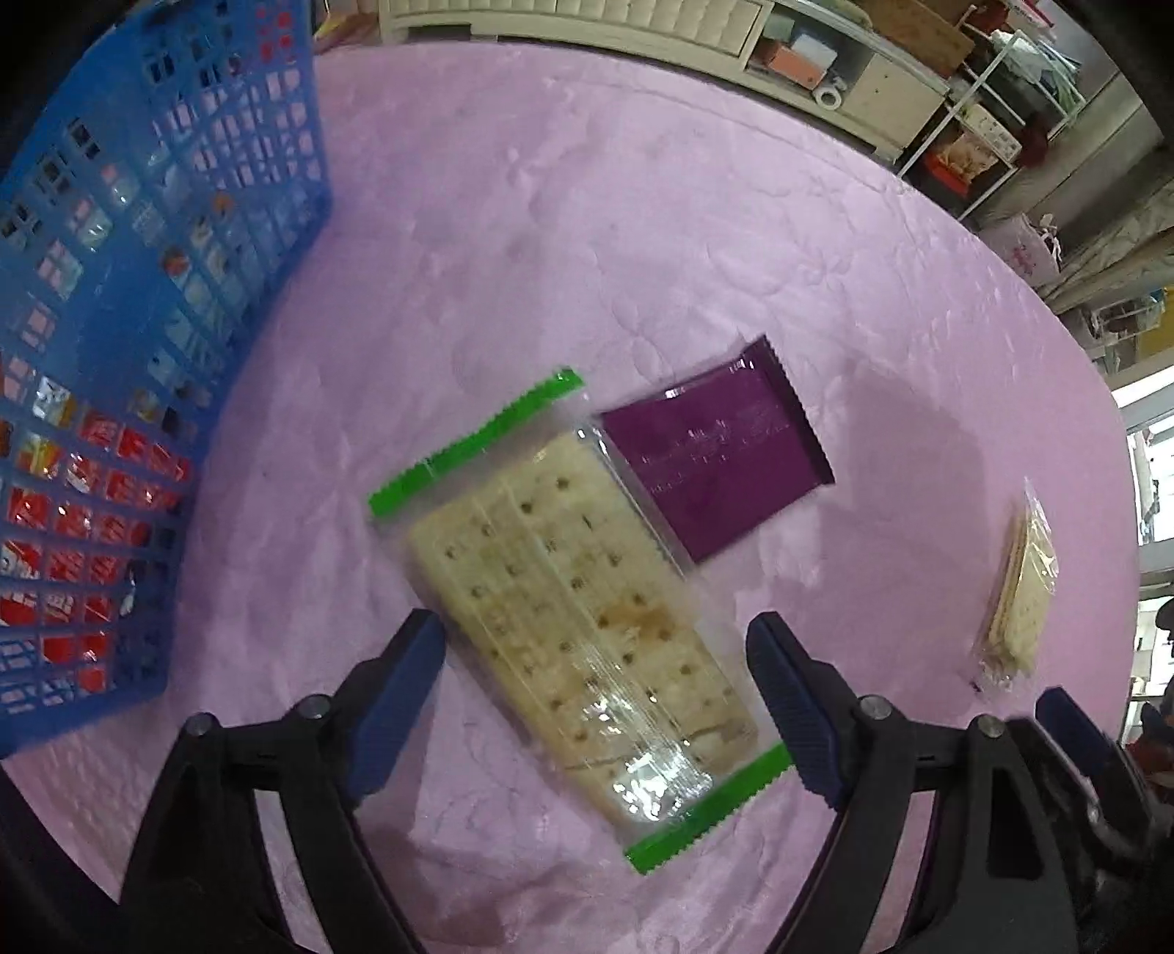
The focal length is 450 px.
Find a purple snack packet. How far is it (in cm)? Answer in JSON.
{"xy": [723, 448], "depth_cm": 13.7}
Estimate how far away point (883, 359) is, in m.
0.16
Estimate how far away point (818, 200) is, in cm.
18.2
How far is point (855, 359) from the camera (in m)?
0.16
